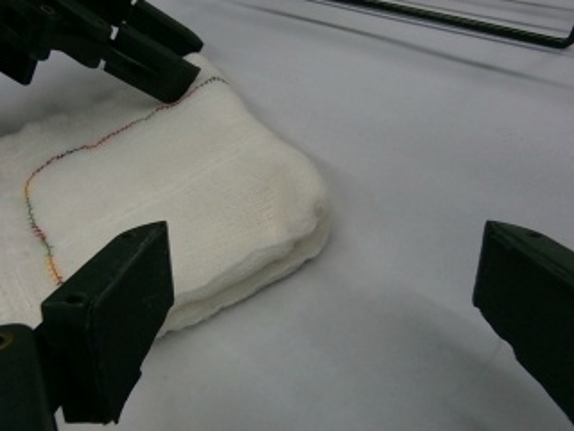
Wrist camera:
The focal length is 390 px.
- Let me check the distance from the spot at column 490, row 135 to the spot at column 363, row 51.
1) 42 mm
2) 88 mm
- 2
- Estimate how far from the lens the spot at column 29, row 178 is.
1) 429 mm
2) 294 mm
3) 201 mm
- 3
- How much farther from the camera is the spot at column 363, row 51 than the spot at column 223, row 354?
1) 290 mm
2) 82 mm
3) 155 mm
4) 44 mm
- 2
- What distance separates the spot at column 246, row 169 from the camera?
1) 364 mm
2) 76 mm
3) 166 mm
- 3
